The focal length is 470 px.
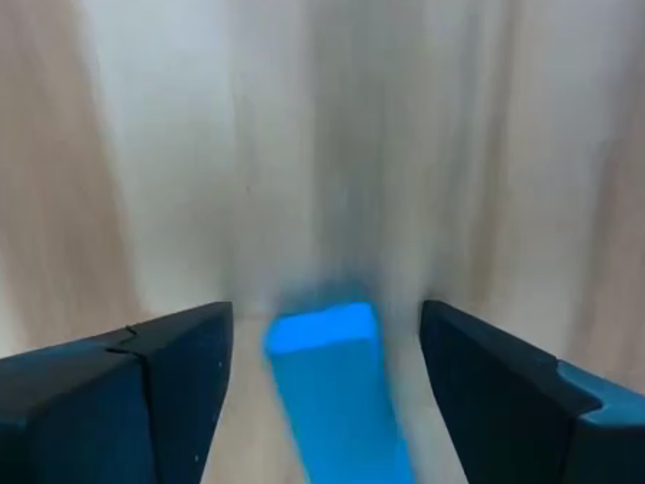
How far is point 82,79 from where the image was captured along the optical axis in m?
0.088

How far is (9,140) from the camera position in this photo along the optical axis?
0.304ft

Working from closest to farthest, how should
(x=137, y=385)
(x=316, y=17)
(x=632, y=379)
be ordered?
(x=137, y=385) < (x=316, y=17) < (x=632, y=379)

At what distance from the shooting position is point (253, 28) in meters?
0.086

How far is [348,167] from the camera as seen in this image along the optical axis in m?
0.096

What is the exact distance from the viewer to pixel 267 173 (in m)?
0.096

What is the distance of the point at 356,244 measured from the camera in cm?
10.2

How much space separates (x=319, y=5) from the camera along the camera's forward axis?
85mm

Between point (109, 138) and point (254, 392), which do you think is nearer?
point (109, 138)

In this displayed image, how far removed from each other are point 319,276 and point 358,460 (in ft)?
0.155

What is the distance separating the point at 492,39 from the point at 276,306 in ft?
0.228

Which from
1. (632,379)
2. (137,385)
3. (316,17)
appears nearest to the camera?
(137,385)

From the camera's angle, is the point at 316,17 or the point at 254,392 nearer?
the point at 316,17

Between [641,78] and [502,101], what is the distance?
2.5cm

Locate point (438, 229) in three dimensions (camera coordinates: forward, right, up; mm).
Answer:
(101, 24, 3)

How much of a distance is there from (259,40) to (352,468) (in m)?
0.099

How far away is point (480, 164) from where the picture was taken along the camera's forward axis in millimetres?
96

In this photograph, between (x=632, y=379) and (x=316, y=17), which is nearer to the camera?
(x=316, y=17)

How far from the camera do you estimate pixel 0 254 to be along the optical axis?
102 millimetres

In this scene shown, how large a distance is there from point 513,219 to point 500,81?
1.10 inches

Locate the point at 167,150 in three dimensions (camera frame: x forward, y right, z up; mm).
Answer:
(94, -32, 19)

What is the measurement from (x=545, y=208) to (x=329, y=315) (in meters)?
0.050

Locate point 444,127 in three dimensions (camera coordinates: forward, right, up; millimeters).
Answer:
(93, 24, 22)
